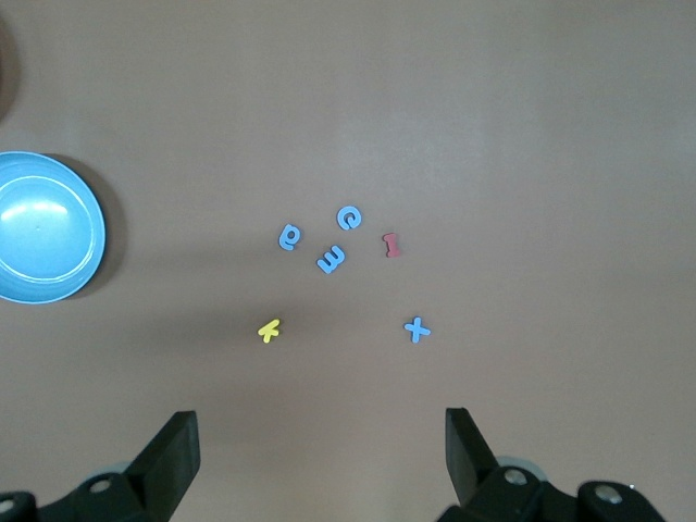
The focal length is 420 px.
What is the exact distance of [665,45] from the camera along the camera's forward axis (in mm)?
554

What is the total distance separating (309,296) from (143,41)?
394 mm

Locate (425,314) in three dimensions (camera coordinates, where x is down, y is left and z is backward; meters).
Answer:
(0.074, -0.108, -0.601)

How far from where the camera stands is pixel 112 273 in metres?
0.577

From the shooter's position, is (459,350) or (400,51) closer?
(400,51)

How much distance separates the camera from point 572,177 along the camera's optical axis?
1.894 feet

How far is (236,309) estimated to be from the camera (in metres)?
0.590

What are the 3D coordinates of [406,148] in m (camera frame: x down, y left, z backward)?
(-0.153, -0.075, -0.564)

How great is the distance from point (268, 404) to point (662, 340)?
0.593m

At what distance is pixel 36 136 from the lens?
545 mm

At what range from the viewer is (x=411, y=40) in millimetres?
543

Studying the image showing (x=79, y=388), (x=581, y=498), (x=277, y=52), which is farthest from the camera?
(x=79, y=388)

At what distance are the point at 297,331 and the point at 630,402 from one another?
51.6 centimetres

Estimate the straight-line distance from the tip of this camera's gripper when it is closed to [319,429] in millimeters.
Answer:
498

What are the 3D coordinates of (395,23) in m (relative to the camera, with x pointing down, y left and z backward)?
(-0.309, -0.058, -0.538)

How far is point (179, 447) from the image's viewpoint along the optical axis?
13.3 cm

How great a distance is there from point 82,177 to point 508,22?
597 mm

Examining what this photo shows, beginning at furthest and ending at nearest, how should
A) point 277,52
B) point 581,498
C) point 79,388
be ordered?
1. point 79,388
2. point 277,52
3. point 581,498

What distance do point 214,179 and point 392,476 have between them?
50.9cm

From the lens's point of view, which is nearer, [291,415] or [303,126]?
[303,126]

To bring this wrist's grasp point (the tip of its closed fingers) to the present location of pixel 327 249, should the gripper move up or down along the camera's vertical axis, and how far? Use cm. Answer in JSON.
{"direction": "up", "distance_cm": 7.8}

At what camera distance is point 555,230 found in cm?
58.8

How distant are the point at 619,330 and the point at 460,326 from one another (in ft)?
0.782

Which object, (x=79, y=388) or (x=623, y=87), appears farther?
(x=79, y=388)

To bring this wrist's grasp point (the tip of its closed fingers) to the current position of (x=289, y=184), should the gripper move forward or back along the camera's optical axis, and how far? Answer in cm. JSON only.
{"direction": "forward", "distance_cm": 40.2}

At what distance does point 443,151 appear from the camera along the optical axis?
0.566 metres

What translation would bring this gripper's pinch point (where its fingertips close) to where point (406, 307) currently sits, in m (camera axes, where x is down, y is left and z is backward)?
(0.003, -0.090, -0.435)
